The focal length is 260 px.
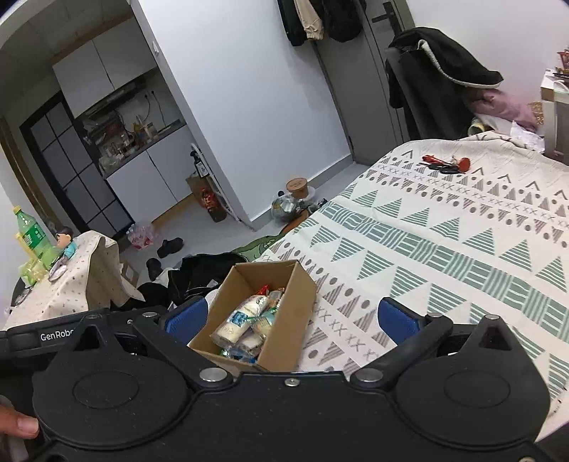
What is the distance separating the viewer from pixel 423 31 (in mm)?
654

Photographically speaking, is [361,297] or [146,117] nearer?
[361,297]

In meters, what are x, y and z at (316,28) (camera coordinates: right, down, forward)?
(0.132, -1.115, 1.117)

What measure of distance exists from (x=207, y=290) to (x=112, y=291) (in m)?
0.41

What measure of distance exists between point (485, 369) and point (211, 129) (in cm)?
150.3

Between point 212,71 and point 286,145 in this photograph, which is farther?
point 286,145

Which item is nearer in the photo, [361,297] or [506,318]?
[506,318]

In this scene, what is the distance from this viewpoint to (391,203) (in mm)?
623

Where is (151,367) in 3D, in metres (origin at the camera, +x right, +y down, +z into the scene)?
(-0.035, 0.033, 0.053)

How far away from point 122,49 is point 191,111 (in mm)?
1669

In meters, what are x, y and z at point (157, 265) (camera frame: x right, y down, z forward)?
(-0.962, 0.220, 1.712)

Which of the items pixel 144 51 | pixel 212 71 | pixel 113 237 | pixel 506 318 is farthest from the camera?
pixel 113 237

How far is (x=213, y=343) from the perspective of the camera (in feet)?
1.44

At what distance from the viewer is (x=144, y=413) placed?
0.124 feet

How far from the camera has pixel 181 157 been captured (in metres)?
2.38

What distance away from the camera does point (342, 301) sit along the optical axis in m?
0.46

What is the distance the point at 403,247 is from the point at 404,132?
1.14 m

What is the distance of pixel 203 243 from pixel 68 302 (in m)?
1.39

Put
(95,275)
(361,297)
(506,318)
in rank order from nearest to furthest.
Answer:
(506,318), (361,297), (95,275)

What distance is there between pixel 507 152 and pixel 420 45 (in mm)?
475

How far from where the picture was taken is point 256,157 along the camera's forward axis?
1.53 meters

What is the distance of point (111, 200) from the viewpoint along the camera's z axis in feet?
8.26

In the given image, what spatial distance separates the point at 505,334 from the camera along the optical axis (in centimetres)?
6.5
